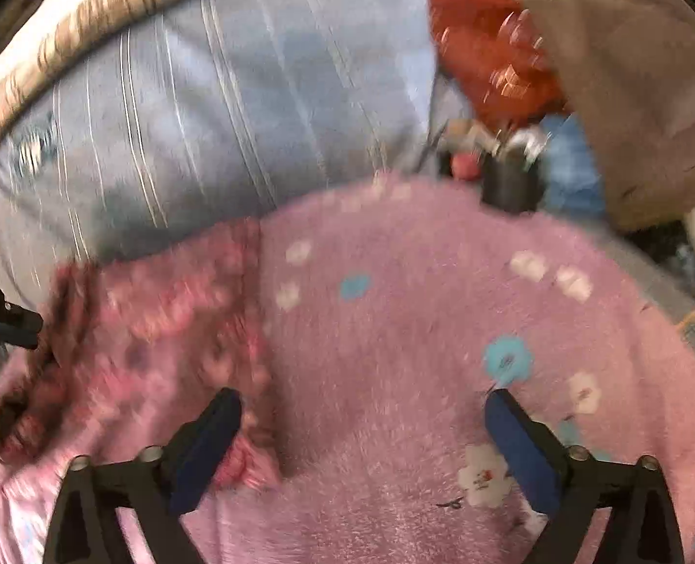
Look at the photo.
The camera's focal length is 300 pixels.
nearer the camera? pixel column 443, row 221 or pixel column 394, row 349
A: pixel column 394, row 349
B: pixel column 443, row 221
A
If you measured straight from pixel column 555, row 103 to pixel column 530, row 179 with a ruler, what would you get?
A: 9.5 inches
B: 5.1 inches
B
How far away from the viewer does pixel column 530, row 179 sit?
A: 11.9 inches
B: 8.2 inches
B
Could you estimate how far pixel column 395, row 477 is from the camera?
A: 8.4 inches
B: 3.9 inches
B
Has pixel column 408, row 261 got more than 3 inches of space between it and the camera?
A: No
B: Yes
B
